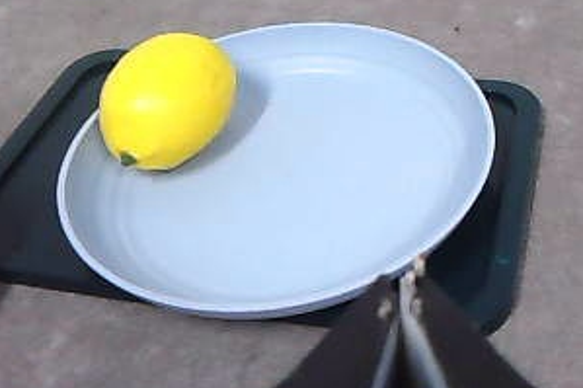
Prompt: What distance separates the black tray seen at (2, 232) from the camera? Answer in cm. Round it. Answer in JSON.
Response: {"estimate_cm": 41}

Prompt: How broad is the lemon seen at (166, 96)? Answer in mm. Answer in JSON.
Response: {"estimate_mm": 60}

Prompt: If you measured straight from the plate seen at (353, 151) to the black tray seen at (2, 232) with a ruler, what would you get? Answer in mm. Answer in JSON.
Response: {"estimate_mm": 167}

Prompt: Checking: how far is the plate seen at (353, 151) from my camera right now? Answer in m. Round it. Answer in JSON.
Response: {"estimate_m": 0.43}

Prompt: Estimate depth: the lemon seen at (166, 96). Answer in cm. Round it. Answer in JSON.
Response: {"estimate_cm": 40}

